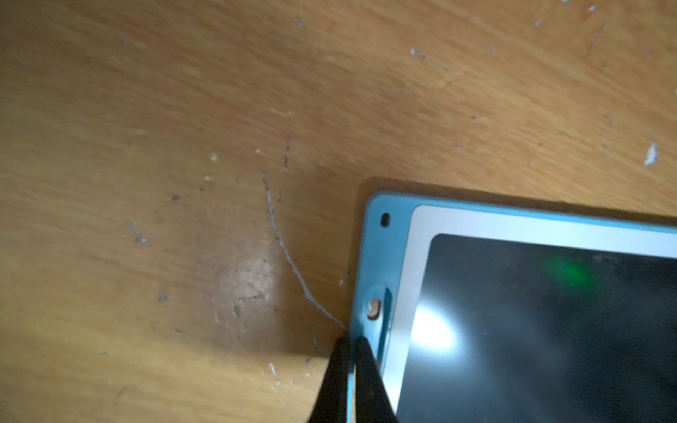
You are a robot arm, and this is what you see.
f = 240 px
What is the vertical displacement of the round button seen at [373, 310] from the gripper axis in the gripper's own frame? Measure in mm. Just the number. Positive means down.
Answer: -15
Should the TCP slide left or right to align with the round button seen at [373, 310]?
Answer: right
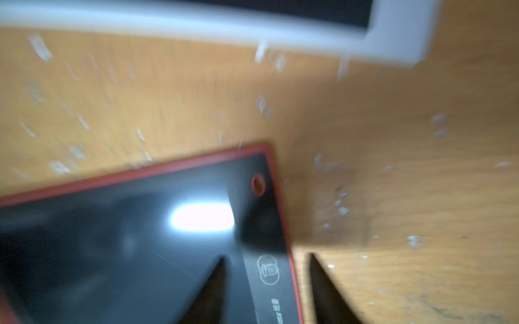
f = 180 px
Should the TCP slide left or right to align with the tablet seen at [140, 238]?
Answer: left
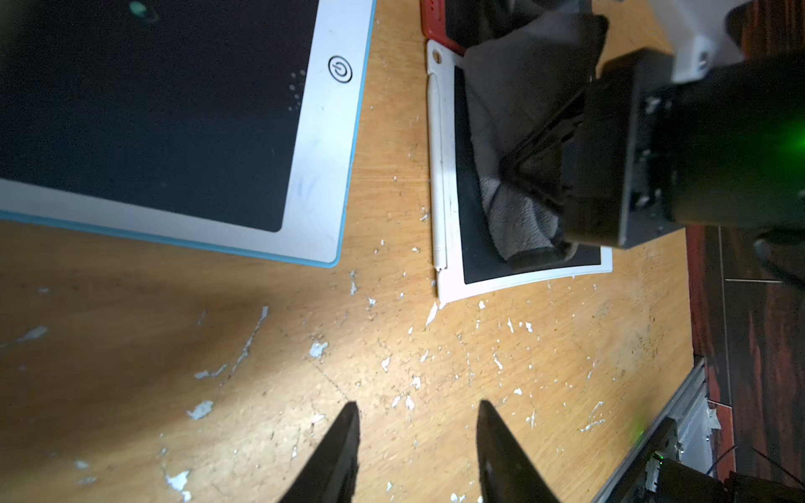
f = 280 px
Should the TCP slide left or right to align with the white stylus seen at [437, 175]?
Answer: right
